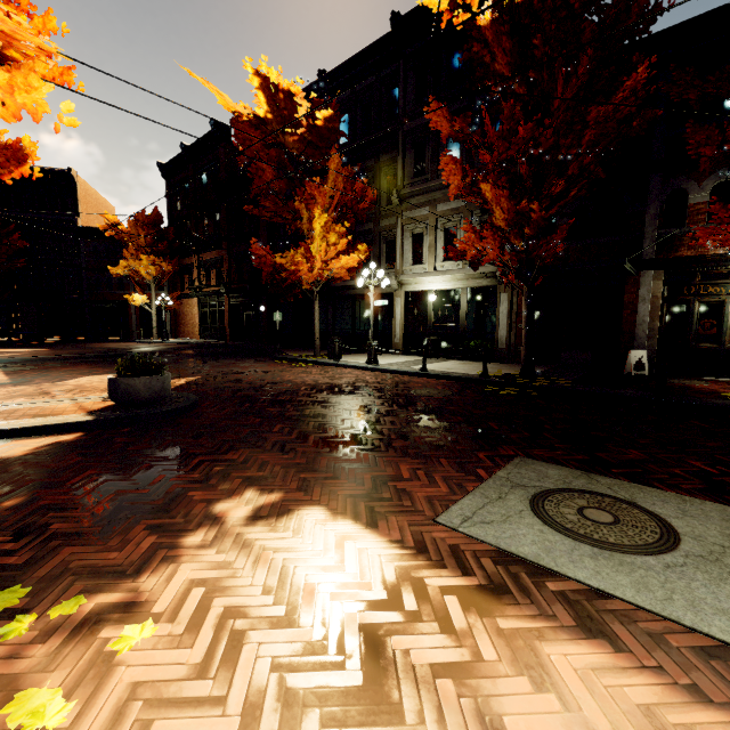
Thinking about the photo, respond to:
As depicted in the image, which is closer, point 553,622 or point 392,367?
point 553,622

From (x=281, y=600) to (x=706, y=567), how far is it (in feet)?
9.45

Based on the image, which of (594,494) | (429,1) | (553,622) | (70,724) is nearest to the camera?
(70,724)

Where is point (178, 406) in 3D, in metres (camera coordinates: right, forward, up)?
(-3.36, 6.57, -0.75)

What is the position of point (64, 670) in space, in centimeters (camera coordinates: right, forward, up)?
(-145, 177, -148)

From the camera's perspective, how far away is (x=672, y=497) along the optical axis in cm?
352

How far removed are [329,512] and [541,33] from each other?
10.6 m

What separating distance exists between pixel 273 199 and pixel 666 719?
19604mm

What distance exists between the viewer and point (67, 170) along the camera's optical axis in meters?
30.9

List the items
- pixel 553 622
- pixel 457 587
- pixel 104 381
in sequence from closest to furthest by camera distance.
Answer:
pixel 553 622 → pixel 457 587 → pixel 104 381

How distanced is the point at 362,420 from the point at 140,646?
4.58 metres

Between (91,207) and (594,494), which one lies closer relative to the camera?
(594,494)

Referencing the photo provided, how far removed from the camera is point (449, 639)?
195 cm

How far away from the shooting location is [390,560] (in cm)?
260

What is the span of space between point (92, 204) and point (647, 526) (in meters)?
46.1

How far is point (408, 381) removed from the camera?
10.5 meters

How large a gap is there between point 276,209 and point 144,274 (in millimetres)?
18161

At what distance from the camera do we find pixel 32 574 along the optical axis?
95.9 inches

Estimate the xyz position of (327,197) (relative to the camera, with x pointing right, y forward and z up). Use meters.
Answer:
(-1.47, 14.43, 6.61)

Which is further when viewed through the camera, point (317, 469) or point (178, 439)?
point (178, 439)

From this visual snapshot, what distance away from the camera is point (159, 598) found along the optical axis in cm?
223

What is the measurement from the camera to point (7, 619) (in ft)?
6.77

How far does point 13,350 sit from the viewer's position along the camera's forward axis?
2053cm
